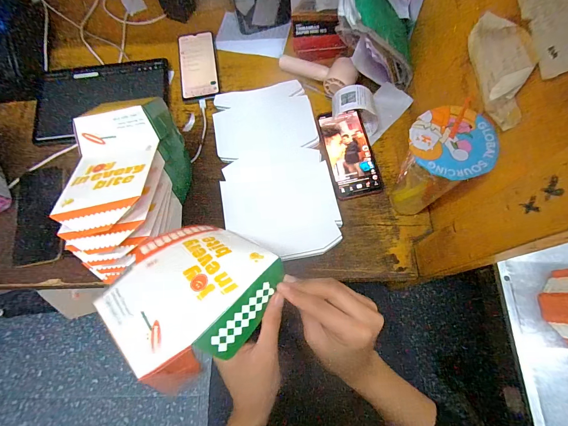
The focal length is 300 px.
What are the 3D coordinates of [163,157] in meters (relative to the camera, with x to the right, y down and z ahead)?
(-0.169, -0.078, 0.419)

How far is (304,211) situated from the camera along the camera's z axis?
0.488 meters

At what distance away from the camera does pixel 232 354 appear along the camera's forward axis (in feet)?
0.896

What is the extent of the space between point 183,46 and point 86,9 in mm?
261

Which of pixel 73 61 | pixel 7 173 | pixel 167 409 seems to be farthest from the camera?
pixel 167 409

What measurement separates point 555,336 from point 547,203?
1.145ft

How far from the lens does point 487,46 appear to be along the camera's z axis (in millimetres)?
334

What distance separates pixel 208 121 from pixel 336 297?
41.8 cm

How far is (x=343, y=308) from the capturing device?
27.5 cm

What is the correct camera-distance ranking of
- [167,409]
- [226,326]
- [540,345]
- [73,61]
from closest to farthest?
[226,326]
[540,345]
[73,61]
[167,409]

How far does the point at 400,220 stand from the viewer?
18.93 inches

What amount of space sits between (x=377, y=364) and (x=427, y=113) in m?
0.282

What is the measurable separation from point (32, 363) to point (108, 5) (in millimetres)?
1339

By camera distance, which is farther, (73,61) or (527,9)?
(73,61)

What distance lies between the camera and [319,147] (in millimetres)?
521

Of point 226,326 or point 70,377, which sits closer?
point 226,326

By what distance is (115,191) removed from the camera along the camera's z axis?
34.0 centimetres

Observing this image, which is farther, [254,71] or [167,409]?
[167,409]

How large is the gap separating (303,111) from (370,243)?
0.263 m

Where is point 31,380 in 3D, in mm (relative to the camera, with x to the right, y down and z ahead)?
(-997, 659, 1181)

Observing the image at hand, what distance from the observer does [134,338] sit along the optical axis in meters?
0.268

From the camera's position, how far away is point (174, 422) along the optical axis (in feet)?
3.645

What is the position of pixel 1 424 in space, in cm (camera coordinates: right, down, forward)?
(-108.6, 81.4, 115.0)
